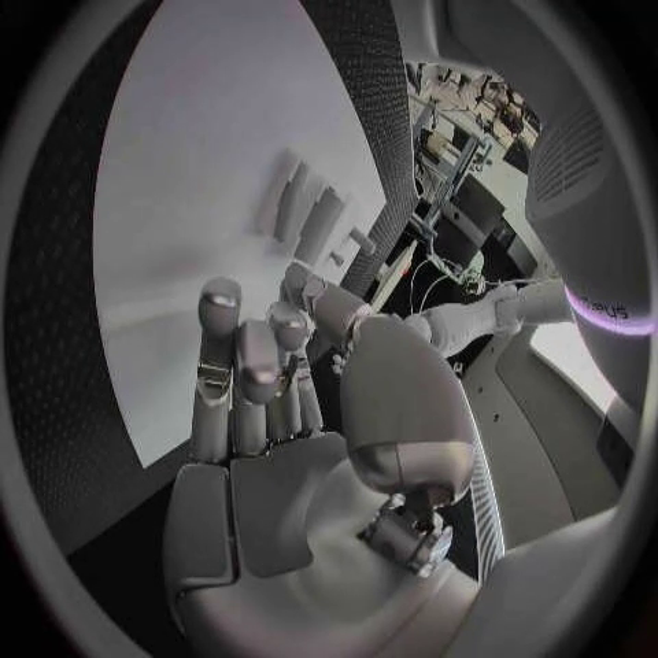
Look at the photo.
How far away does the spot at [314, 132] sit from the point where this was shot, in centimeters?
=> 11.5
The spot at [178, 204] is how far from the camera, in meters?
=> 0.075
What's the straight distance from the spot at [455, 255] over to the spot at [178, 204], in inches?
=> 56.3
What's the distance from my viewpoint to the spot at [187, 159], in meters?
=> 0.064
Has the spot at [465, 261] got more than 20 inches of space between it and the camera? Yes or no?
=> Yes.
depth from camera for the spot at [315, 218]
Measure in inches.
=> 6.0
